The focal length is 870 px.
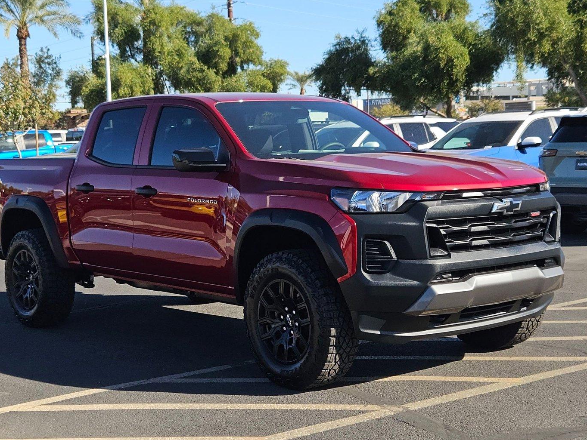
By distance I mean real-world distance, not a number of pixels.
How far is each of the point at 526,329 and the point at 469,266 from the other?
1467 mm

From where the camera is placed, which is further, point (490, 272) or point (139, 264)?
point (139, 264)

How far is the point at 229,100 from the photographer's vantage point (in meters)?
6.37

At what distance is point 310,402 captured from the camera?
522 centimetres

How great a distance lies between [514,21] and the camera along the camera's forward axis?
25.3 meters

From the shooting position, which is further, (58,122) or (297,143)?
(58,122)

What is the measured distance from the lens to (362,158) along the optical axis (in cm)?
573

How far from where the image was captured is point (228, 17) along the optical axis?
182 ft

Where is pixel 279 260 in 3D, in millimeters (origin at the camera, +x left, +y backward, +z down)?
(87, -5333, 250)

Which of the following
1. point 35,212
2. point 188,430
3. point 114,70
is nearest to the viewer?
point 188,430

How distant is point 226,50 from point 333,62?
12.1 metres

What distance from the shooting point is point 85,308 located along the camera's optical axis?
8.56m

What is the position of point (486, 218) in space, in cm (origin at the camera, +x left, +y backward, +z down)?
(-114, -518, -1)

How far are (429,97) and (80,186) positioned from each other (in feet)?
96.1

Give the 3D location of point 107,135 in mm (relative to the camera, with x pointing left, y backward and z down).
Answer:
(1514, -7120, -692)

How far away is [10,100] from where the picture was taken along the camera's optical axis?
2614 centimetres

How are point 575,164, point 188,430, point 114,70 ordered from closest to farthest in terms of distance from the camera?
1. point 188,430
2. point 575,164
3. point 114,70

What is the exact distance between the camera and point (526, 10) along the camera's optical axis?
82.3 feet

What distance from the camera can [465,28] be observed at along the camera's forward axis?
3438 centimetres

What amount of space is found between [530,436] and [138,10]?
46.3 metres

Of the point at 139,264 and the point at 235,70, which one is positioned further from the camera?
the point at 235,70

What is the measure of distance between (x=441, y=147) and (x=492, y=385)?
10.2 m

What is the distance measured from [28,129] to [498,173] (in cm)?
2392
